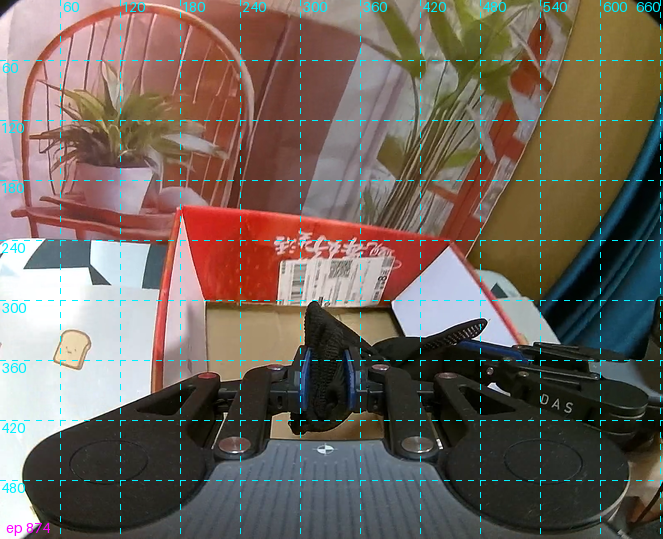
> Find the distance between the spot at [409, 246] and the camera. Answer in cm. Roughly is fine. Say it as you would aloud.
thirty-three centimetres
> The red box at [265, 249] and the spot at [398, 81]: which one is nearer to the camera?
the red box at [265, 249]
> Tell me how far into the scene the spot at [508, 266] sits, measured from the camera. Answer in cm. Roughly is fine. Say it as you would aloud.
sixty-two centimetres
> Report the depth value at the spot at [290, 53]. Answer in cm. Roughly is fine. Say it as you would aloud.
thirty-two centimetres
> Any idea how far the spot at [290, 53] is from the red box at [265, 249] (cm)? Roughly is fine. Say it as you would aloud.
twenty-six centimetres
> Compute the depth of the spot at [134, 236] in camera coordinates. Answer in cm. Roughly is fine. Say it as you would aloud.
forty-five centimetres
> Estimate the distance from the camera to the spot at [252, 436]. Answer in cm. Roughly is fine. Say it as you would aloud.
six centimetres
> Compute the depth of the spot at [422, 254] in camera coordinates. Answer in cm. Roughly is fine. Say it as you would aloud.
thirty-four centimetres
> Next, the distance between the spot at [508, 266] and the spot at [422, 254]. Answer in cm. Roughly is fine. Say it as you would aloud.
forty-two centimetres
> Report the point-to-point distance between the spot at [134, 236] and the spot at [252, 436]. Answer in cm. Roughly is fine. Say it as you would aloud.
fifty centimetres
